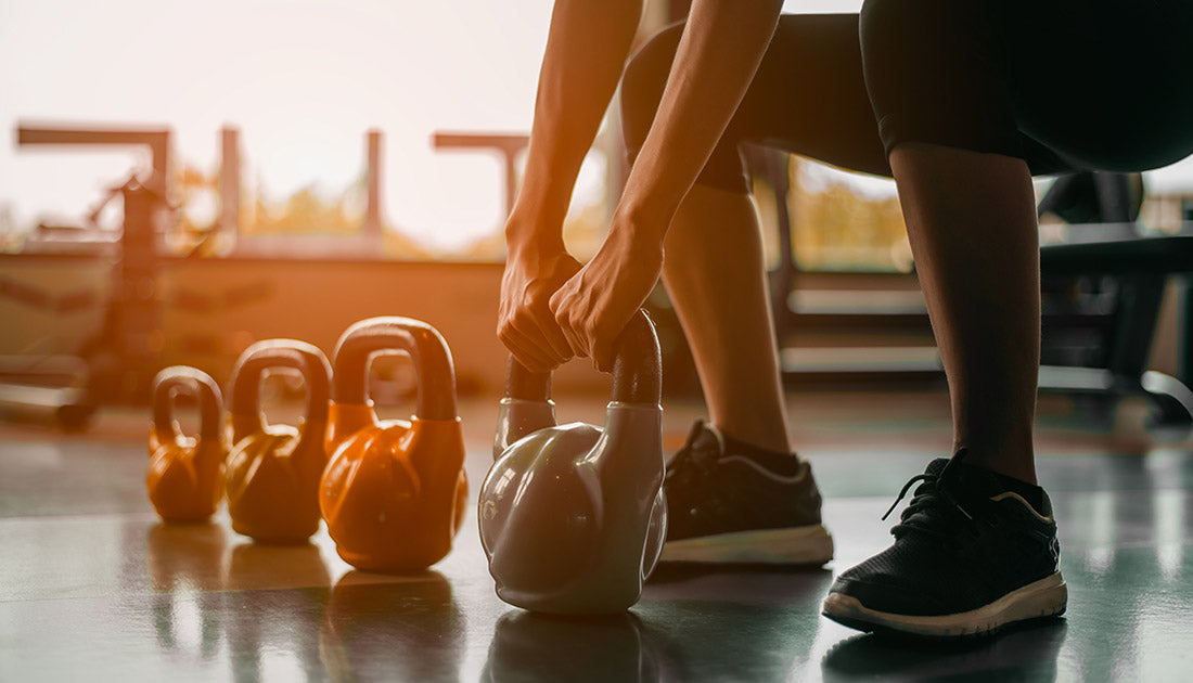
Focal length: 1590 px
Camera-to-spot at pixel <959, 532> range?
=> 1.42 meters.
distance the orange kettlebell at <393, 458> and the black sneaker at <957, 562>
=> 0.58 meters.
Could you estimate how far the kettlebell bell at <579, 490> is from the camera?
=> 1.40 meters.
